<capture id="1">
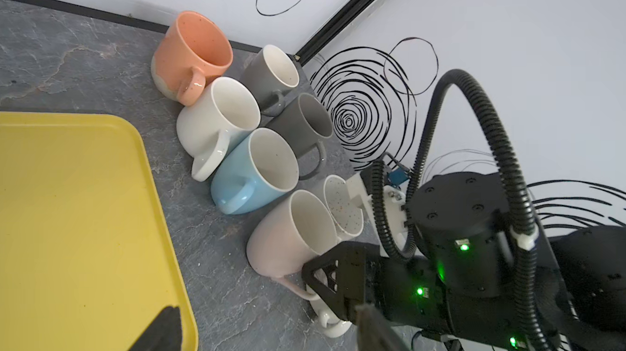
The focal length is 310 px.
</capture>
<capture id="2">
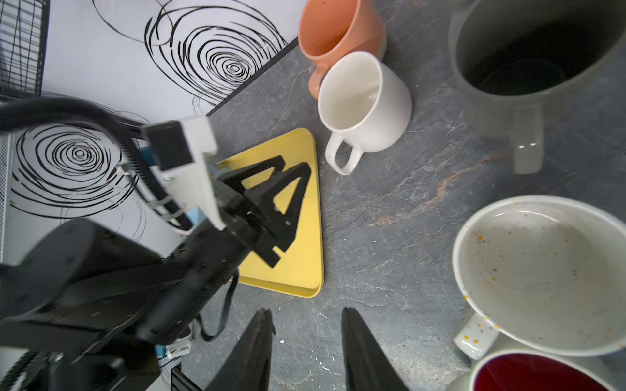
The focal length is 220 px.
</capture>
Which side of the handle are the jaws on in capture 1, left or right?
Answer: right
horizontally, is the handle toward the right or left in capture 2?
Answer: right
